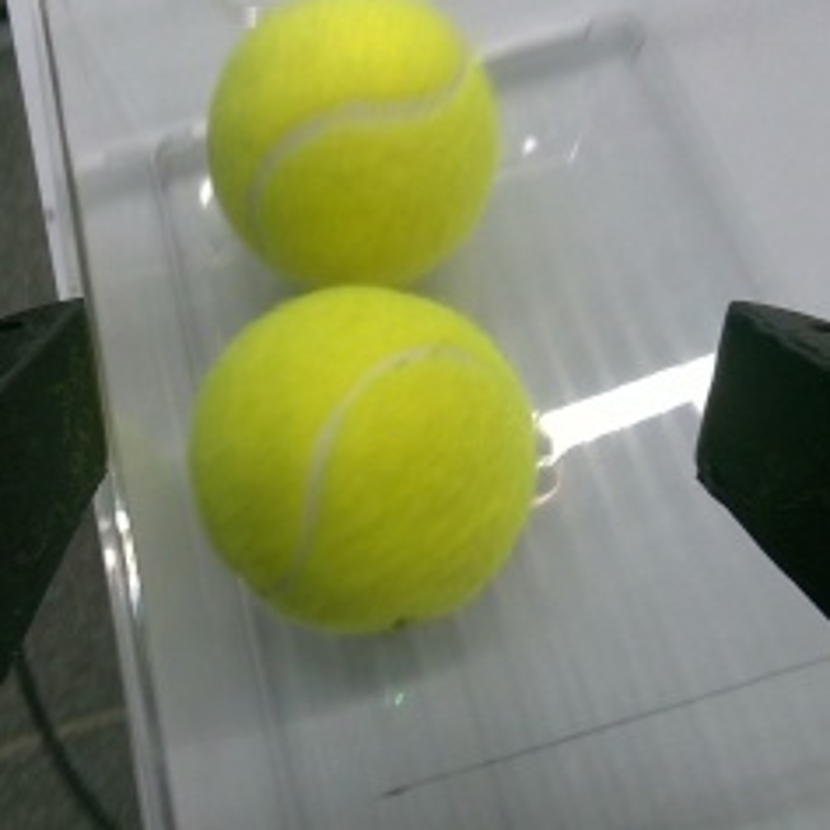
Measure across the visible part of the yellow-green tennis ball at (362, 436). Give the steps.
True span ≈ 6.2 cm
Endpoints: (362, 288), (362, 632)
Span in pixels = 632 - 288 = 344 px
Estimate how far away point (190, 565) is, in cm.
18.6
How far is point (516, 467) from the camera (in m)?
0.139
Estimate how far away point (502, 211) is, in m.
0.211
